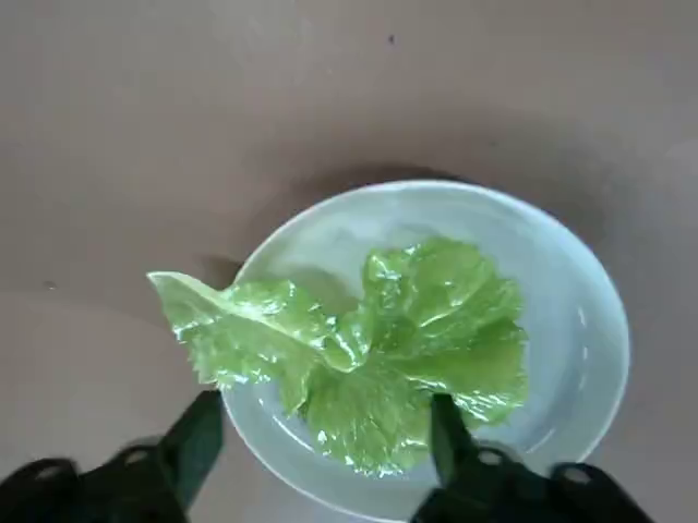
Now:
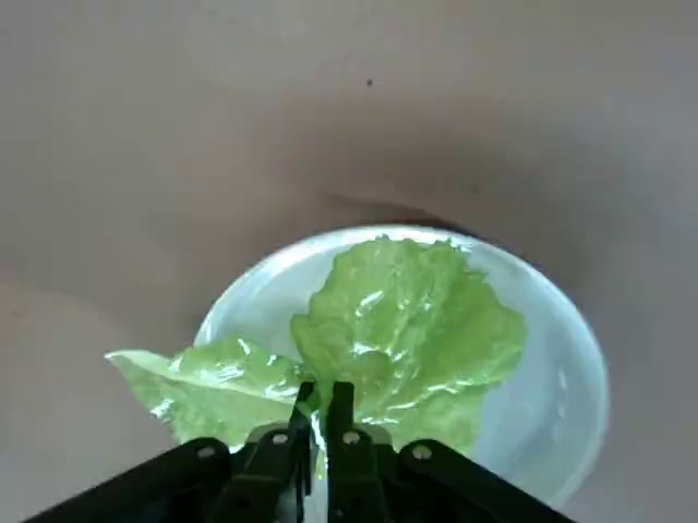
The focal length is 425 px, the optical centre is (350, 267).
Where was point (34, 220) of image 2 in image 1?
[61, 193]
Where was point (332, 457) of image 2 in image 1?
on the gripper
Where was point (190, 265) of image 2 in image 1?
[215, 234]
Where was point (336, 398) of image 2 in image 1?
on the gripper
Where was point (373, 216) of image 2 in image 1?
[399, 177]
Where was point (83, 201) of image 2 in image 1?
[110, 171]
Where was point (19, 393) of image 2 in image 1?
[41, 375]
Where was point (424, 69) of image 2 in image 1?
[449, 25]
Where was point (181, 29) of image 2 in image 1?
out of view
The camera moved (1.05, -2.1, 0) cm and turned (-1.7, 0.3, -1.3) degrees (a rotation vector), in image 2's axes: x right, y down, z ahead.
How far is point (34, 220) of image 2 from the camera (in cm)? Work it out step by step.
Same point in image 1: (61, 193)
Lens distortion: small
With the camera's turn undone = (61, 193) rotated by (1.7, -0.3, 1.3) degrees = (58, 173)
Parallax in y = 173 - 220 = -47 px
Pixels from centre = 173 - 267 = -94 px
Depth = (focal length * move down - pixels from centre * move ahead) / parallax = (425 * (-2.1) - (-94) * 0) / (-47) = (-892.5 - 0) / (-47) = -892.5 / (-47) = 19.0 cm
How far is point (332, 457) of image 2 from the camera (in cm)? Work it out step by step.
Same point in image 1: it moves with the camera, so can't triangulate
Depth by eye ≈ 10.2 cm
